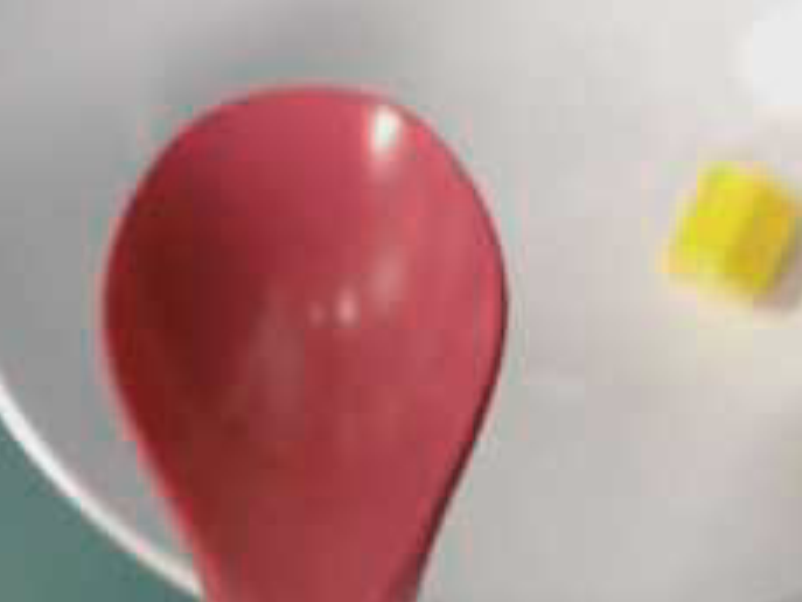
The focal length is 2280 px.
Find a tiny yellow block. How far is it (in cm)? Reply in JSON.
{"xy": [737, 222], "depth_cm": 29.7}
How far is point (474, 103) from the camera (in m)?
0.321
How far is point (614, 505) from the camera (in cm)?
29.2
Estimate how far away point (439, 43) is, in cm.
32.1
